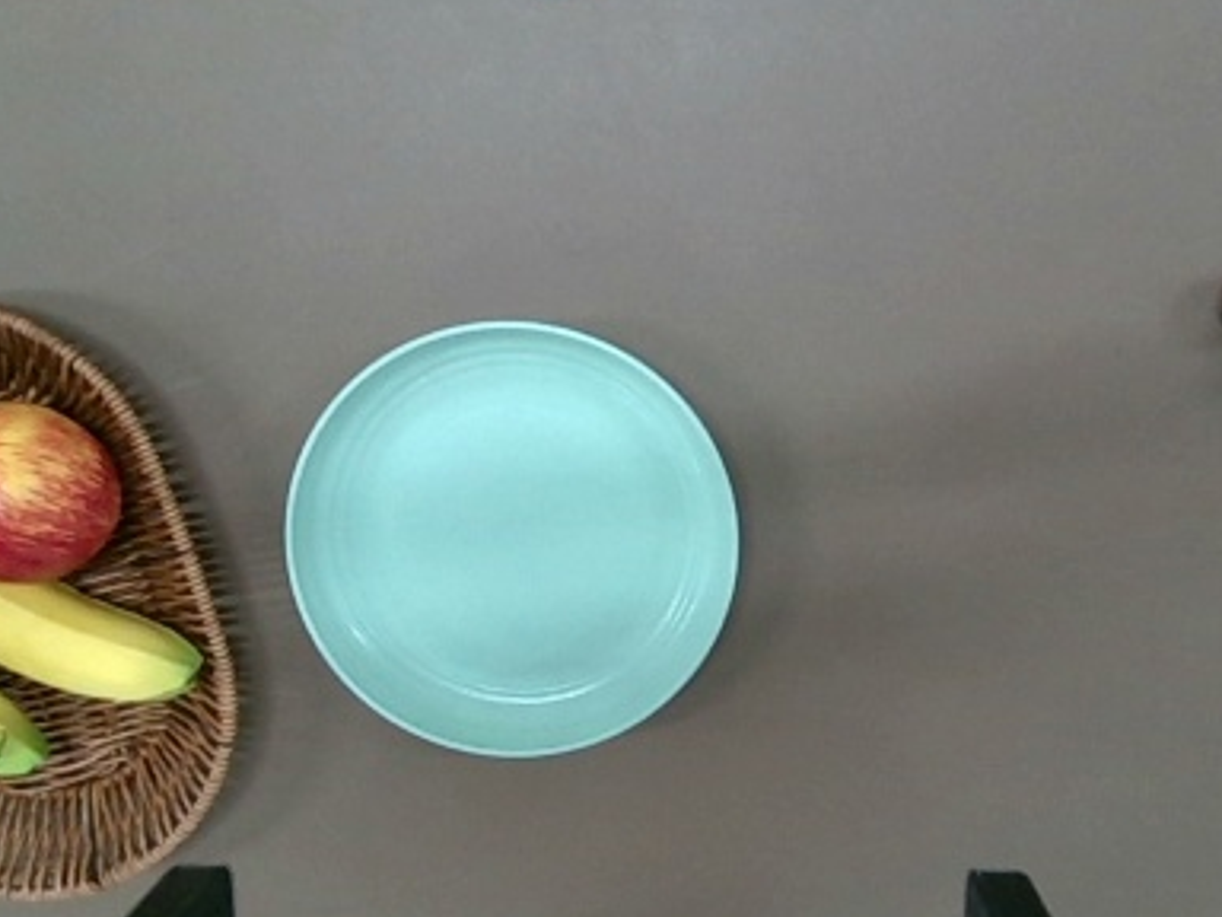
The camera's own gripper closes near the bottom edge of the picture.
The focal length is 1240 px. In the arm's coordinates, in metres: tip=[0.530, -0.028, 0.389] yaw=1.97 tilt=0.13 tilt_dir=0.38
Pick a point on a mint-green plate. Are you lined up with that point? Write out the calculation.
Mint-green plate: at (513, 542)
Where the gripper would land: (657, 387)
Gap right in the picture ≈ -0.067 m
Gap up in the picture ≈ -0.073 m
Picture right, in the arm's axes = (cos(yaw), sin(yaw)) = (cos(1.97), sin(1.97)) = (-0.389, 0.921)
Picture up, in the arm's axes = (-sin(yaw), cos(yaw)) = (-0.921, -0.389)
Move = gap right · picture right + gap up · picture up = -0.067 · (-0.389, 0.921) + (-0.073) · (-0.921, -0.389) = (0.093, -0.033) m
New position = tip + move = (0.530, -0.028) + (0.093, -0.033) = (0.623, -0.061) m
Length of the move = √(0.093² + (-0.033)²) = 0.099 m
Lined up (within 0.02 m)? 0.099 ≥ 0.02, so no
